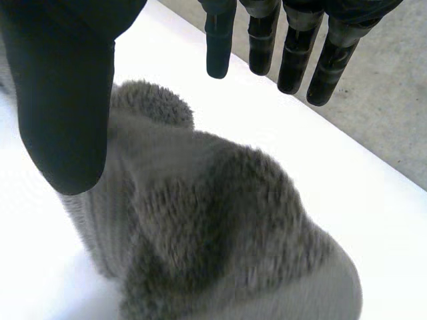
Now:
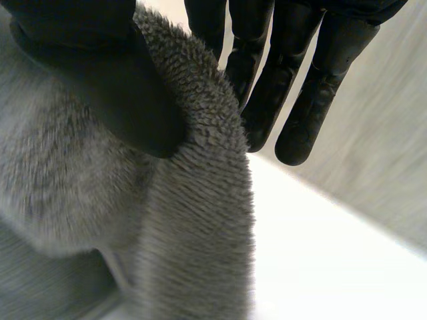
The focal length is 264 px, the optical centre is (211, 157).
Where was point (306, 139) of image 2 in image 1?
moved
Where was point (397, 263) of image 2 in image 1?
[295, 121]
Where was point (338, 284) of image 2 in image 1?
[241, 121]
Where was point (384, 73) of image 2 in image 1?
out of view
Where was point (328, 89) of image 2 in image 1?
moved
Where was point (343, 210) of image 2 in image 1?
[266, 86]
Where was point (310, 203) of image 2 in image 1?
[238, 76]
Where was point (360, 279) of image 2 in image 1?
[260, 122]
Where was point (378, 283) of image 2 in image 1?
[274, 127]
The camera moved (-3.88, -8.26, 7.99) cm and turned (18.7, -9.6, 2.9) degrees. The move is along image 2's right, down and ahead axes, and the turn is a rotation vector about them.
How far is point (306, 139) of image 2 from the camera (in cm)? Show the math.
Same point in image 1: it moved, so can't triangulate
Estimated depth: about 11.6 cm
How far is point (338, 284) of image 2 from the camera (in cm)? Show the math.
Same point in image 1: (241, 121)
Lens distortion: small
Without the rotation = (241, 121) rotated by (-18.7, 9.6, -2.9) degrees = (288, 206)
Parallax in y = 206 - 284 = -78 px
Pixels from centre = 206 - 157 = 49 px
Depth = (focal length * move down - pixels from centre * move ahead) / parallax = (264 * (-8.26) - 49 * 7.99) / (-78) = (-2180.64 - 391.51) / (-78) = -2572.15 / (-78) = 33.0 cm
